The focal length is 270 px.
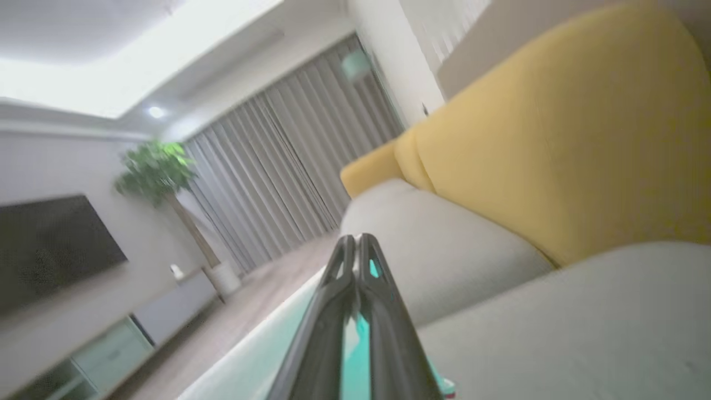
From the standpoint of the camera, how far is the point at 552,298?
12.83 inches

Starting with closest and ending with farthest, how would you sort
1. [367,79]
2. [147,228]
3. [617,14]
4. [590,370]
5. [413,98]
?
[590,370] < [617,14] < [413,98] < [147,228] < [367,79]

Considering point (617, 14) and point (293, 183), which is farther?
point (293, 183)

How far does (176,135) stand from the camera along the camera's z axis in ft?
11.823

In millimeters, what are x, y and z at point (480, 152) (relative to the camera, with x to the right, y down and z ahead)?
(309, -175, 681)

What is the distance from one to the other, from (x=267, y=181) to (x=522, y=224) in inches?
138.82

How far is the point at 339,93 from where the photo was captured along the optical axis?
3441 millimetres

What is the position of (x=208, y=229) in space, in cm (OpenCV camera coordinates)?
(-199.4, 9.8, 368.8)

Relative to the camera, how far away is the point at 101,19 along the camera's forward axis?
6.473 ft

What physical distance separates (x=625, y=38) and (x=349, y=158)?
3.280 meters

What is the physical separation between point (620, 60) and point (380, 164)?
7.651 feet

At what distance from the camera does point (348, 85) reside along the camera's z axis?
341.9 centimetres

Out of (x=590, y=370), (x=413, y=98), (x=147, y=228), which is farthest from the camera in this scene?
(x=147, y=228)

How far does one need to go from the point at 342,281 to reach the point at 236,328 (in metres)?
2.246

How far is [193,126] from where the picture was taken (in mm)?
3568

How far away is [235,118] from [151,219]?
1.615 metres

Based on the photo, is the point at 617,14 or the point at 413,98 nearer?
the point at 617,14

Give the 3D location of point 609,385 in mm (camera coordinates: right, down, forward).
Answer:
(198, 128, 204)

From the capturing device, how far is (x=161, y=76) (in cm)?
280.8

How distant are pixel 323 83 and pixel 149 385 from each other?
3429mm

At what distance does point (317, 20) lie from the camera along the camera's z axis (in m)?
3.188

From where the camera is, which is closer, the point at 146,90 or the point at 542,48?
the point at 542,48

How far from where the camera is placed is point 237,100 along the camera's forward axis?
11.411ft
